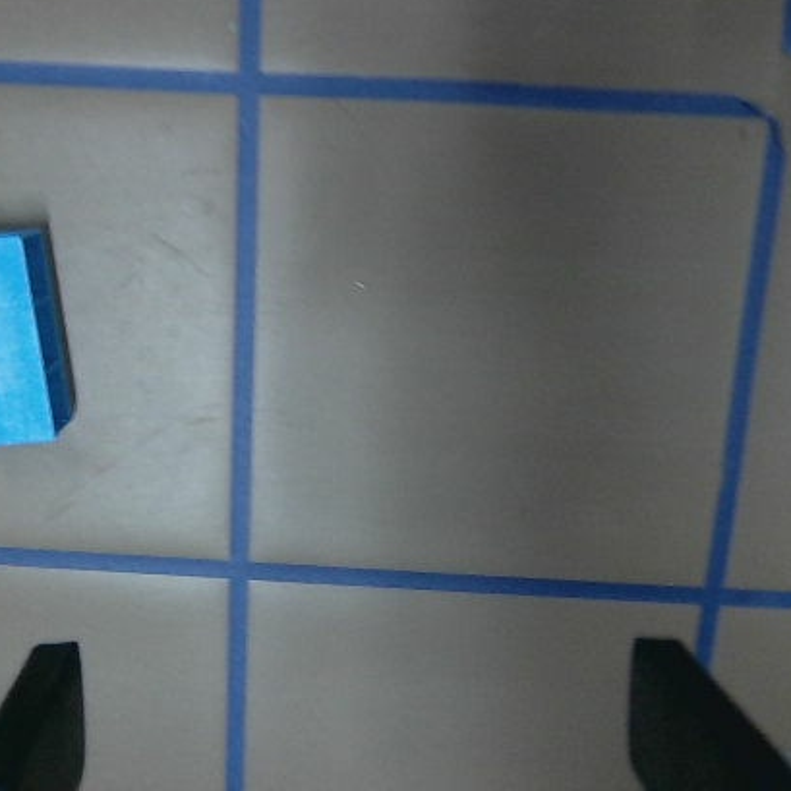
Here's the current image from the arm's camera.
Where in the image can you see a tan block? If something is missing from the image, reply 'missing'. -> missing
